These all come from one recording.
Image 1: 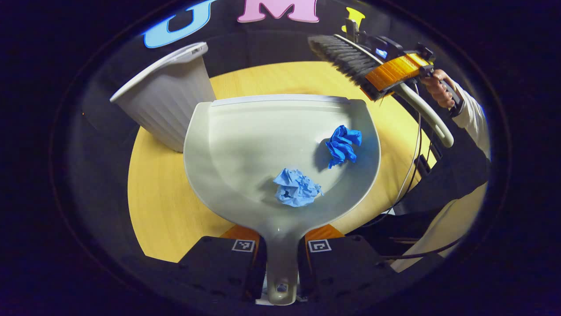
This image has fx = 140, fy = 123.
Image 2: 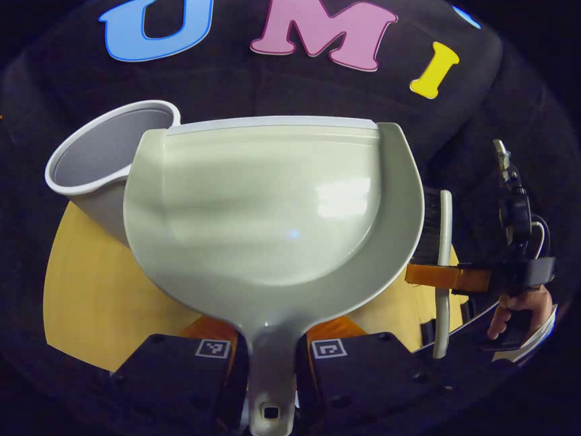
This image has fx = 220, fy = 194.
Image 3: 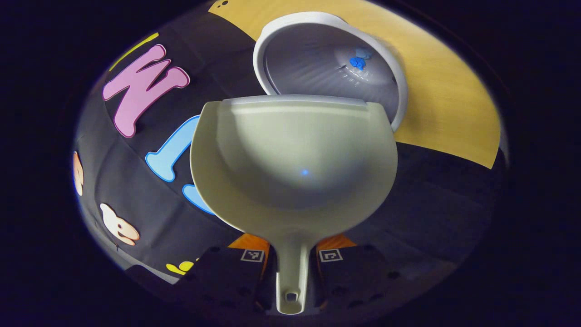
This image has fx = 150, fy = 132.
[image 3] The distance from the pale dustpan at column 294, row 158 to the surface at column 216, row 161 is 9 cm.
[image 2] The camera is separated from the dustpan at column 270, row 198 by 14 cm.
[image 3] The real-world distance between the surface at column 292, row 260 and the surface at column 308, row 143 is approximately 12 cm.
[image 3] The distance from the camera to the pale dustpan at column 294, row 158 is 15 cm.
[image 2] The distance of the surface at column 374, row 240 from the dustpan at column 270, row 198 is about 8 cm.
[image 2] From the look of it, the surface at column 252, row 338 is 9 cm from the camera.
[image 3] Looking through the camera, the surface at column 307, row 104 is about 14 cm away.
